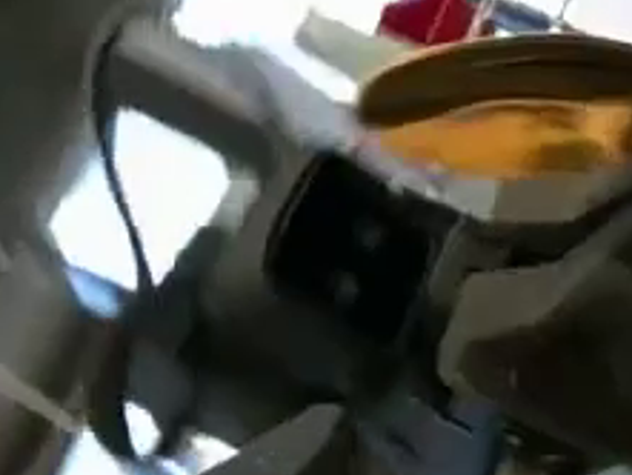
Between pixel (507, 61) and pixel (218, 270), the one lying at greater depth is pixel (218, 270).
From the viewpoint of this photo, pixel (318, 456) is 0.088 m away.
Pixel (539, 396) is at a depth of 0.212 m.
